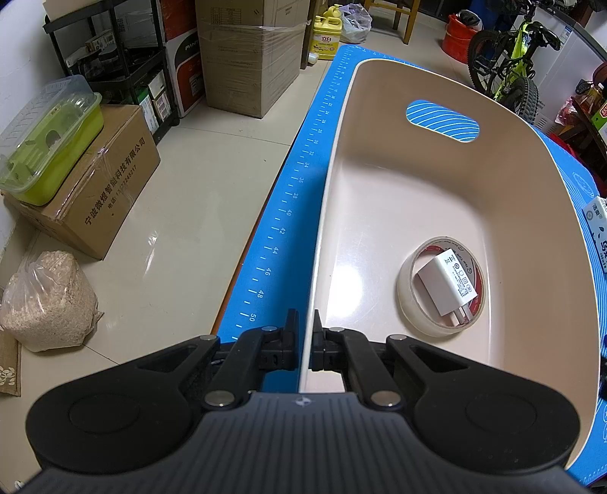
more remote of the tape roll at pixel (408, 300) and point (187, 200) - point (187, 200)
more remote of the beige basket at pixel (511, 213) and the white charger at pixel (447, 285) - the beige basket
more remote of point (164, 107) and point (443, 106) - point (164, 107)
